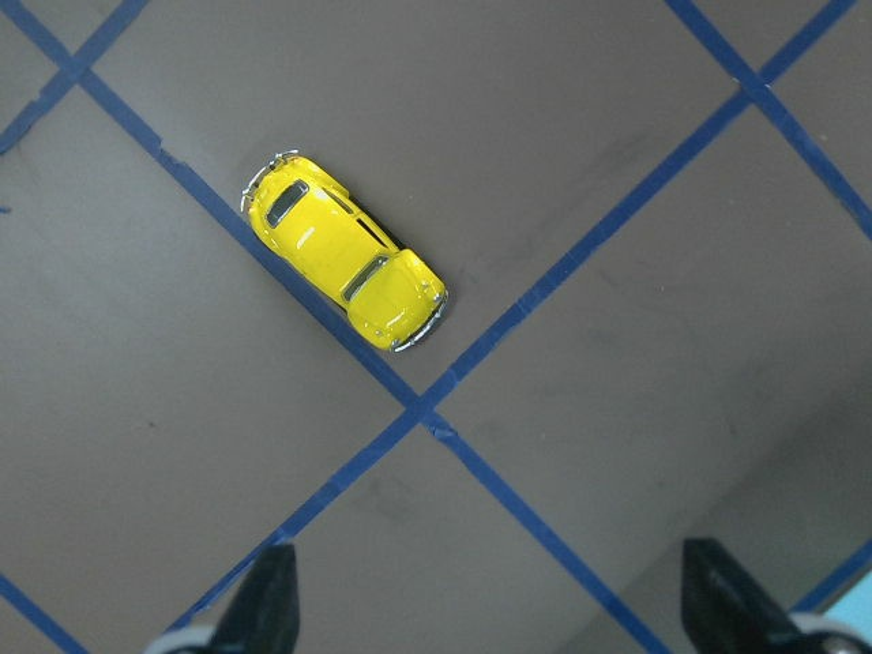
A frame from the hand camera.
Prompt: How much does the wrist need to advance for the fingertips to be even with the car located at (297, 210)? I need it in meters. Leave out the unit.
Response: 0.148

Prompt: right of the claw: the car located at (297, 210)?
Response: Nope.

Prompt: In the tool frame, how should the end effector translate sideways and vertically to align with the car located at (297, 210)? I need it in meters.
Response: left: 0.078 and up: 0.096

